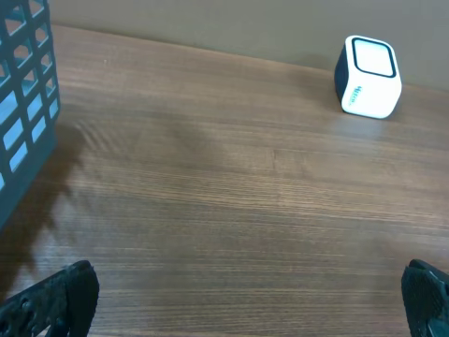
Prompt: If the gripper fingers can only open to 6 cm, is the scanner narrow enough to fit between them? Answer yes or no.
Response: No.

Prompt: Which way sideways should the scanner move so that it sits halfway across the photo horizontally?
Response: Left.

